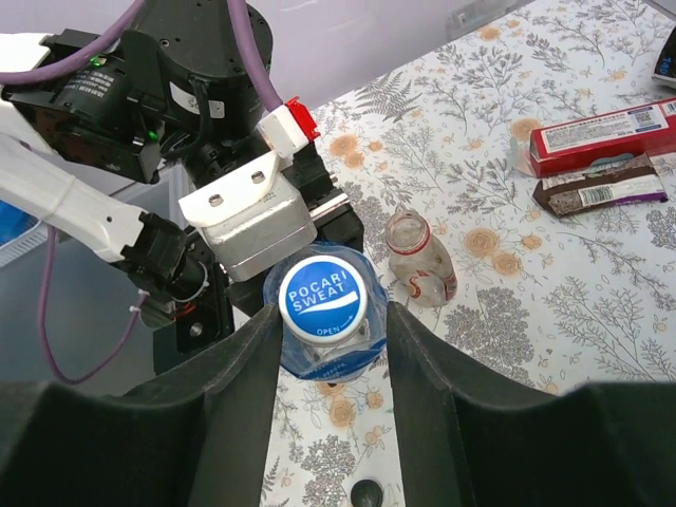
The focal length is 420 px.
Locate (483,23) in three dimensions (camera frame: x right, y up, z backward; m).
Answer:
(0.244, 0.395, -0.693)

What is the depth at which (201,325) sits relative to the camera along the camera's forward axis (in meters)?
0.57

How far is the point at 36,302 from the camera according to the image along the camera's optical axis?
744 millimetres

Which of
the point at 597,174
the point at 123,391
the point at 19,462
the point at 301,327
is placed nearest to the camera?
the point at 19,462

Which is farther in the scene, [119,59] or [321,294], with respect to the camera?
[119,59]

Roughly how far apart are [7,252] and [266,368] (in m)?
0.94

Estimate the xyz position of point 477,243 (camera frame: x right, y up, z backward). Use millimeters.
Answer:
(167, 17, -495)

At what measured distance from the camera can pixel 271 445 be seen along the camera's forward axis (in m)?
0.46

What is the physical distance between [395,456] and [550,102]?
0.49 m

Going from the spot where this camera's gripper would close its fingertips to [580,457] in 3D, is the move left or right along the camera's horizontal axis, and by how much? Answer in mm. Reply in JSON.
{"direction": "right", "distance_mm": 23}

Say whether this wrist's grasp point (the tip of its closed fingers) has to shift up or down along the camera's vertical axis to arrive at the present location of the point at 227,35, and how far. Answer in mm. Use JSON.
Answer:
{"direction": "up", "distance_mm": 128}

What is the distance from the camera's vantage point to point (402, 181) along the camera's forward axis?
58.1cm

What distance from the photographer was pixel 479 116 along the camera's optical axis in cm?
59.1

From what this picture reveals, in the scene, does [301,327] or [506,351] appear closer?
[301,327]

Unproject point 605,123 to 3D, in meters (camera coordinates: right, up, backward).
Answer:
(0.305, 0.154, -0.468)

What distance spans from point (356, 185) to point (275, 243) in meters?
0.46

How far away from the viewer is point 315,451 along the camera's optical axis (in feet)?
1.46

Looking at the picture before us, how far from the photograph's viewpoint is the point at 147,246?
501 millimetres

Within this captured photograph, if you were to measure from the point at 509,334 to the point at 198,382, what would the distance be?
41.5cm

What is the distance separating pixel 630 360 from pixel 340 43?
62.1 cm

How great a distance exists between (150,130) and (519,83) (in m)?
0.54

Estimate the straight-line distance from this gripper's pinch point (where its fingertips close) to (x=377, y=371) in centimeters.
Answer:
33.4

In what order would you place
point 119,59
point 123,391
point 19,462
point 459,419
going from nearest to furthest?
point 19,462 < point 459,419 < point 119,59 < point 123,391

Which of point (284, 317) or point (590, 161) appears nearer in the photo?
point (284, 317)

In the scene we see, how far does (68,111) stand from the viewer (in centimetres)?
24.1

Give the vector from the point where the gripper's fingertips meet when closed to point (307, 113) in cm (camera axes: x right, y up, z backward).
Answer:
(-1.1, 7.7, -1.7)

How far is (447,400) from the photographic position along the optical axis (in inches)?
2.66
